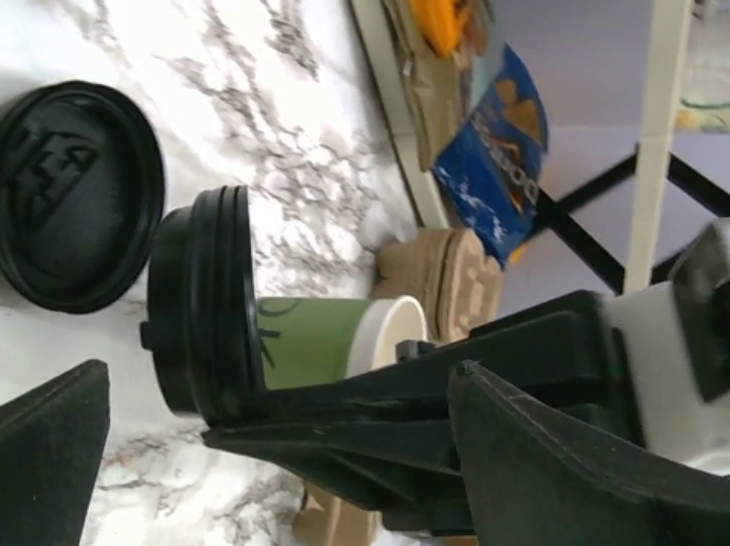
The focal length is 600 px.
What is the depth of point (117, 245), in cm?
27.4
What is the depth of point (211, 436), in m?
0.198
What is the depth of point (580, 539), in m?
0.079
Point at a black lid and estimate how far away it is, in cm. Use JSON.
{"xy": [63, 172], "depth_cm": 24.0}
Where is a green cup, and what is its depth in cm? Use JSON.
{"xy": [316, 340], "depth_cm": 33.2}
